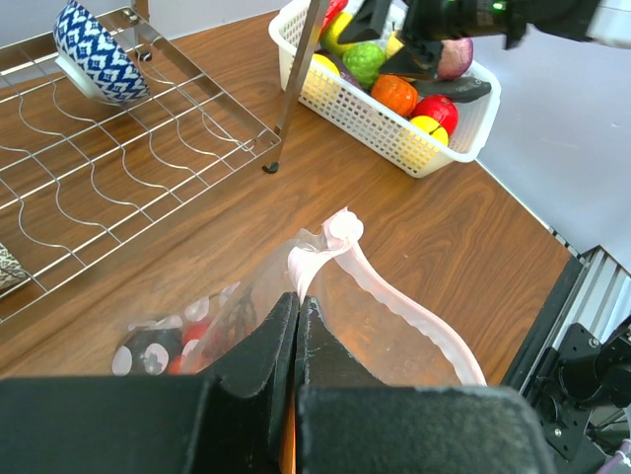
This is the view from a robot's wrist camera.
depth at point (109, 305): 0.40 metres
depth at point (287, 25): 0.56 metres
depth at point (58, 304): 0.35 metres
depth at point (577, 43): 0.57 metres
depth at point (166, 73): 0.56 metres
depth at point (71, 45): 0.39 metres
